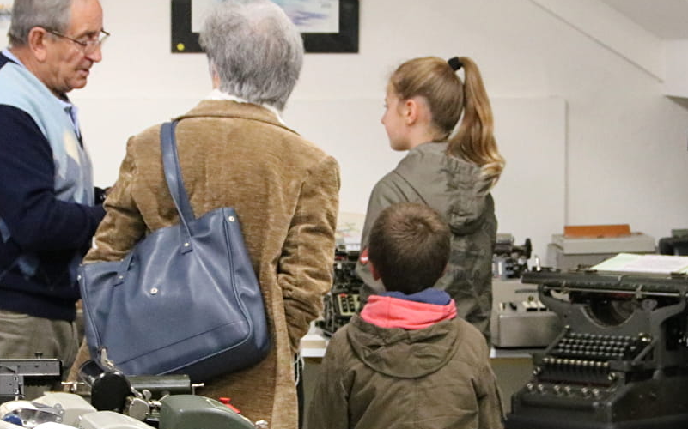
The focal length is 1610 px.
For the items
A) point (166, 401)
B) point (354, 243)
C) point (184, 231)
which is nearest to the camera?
point (166, 401)

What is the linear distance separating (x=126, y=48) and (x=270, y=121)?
214 cm

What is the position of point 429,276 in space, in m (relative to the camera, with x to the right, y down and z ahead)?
(0.19, 0.14, 3.62)

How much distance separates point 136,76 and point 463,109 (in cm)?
132

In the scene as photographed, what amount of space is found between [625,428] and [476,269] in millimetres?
609

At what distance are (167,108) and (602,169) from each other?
1.55 meters

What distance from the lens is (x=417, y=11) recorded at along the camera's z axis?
564 centimetres

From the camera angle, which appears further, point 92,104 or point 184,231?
point 92,104

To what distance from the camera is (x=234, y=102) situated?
3.47 meters

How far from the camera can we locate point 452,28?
5.67m

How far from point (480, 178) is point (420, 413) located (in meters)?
1.12

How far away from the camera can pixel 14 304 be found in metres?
3.78

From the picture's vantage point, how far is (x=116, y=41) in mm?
5471

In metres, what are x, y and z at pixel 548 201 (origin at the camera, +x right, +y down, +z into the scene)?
(0.72, -0.05, 5.67)

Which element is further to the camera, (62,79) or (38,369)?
(62,79)

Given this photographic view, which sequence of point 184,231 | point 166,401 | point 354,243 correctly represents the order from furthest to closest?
point 354,243 > point 184,231 > point 166,401

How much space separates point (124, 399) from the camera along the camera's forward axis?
2.81m

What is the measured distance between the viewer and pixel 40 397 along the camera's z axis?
2863 millimetres

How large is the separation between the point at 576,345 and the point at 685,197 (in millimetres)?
1462

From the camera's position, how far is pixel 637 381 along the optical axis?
4396 mm

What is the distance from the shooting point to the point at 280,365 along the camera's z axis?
3.37 m

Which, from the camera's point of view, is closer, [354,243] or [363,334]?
[363,334]

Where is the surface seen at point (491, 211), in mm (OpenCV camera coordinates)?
(424, -8, 4637)
